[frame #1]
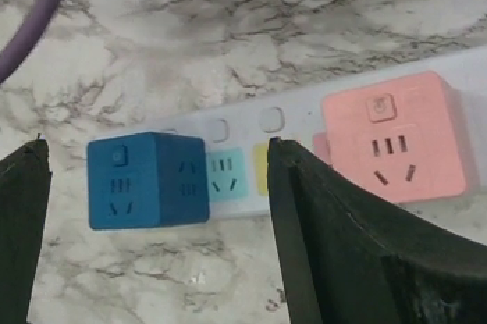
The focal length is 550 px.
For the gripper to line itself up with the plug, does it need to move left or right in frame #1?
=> left
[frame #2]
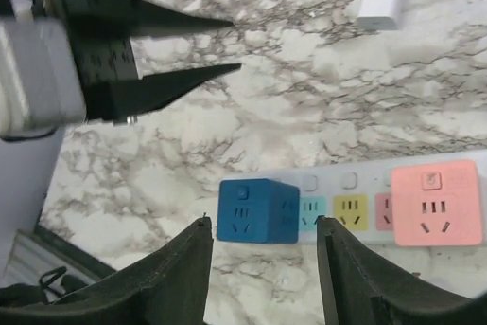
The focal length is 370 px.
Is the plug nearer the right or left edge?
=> right
